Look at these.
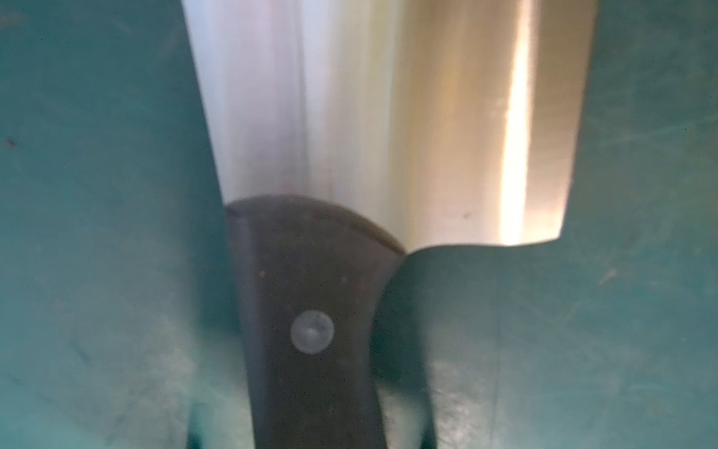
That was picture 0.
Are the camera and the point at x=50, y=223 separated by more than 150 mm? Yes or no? No.
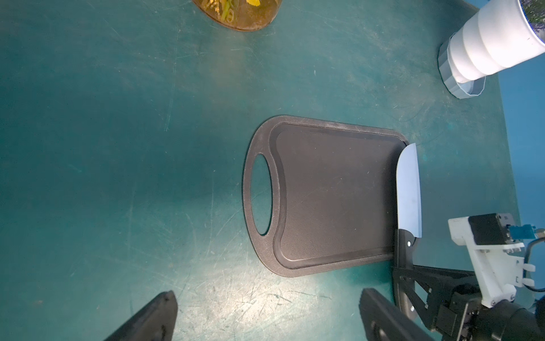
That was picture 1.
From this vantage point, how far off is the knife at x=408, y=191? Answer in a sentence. The z-distance from the camera to the knife at x=408, y=191 is 322 mm.
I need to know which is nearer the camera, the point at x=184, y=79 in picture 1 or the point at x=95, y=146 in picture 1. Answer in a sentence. Of the point at x=95, y=146 in picture 1 and the point at x=184, y=79 in picture 1, the one nearer the lens is the point at x=95, y=146 in picture 1.
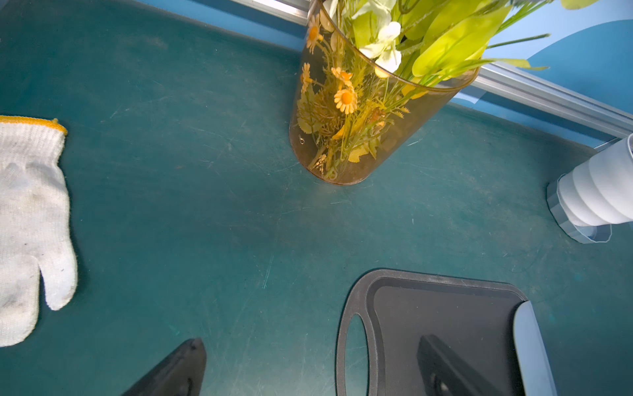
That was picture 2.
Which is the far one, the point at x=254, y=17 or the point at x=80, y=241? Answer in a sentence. Comparing the point at x=80, y=241 and the point at x=254, y=17, the more distant object is the point at x=254, y=17.
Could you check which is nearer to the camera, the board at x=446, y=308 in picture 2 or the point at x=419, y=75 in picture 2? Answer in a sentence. Of the board at x=446, y=308 in picture 2 and the point at x=419, y=75 in picture 2, the lower depth value goes to the point at x=419, y=75 in picture 2.
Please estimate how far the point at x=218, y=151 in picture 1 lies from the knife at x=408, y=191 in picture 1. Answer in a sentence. In the real scene, the point at x=218, y=151 in picture 1 and the knife at x=408, y=191 in picture 1 are separated by 316 mm, point to point.
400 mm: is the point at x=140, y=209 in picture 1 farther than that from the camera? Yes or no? No.
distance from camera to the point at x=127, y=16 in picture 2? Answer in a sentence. The camera sees the point at x=127, y=16 in picture 2 at a depth of 315 mm.
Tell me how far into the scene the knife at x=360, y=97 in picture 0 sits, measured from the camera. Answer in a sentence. The photo places the knife at x=360, y=97 in picture 0 at a depth of 63 mm.
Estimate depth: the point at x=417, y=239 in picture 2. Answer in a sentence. The distance from the camera to the point at x=417, y=239 in picture 2 comes out to 316 mm.
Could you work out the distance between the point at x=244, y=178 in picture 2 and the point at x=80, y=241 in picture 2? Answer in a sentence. The point at x=244, y=178 in picture 2 and the point at x=80, y=241 in picture 2 are 166 mm apart.
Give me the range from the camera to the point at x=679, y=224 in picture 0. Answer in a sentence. Looking through the camera, the point at x=679, y=224 in picture 0 is about 83 mm away.
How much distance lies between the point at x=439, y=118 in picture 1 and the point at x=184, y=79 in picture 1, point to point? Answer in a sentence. The point at x=184, y=79 in picture 1 lies at a distance from the point at x=439, y=118 in picture 1 of about 474 mm.
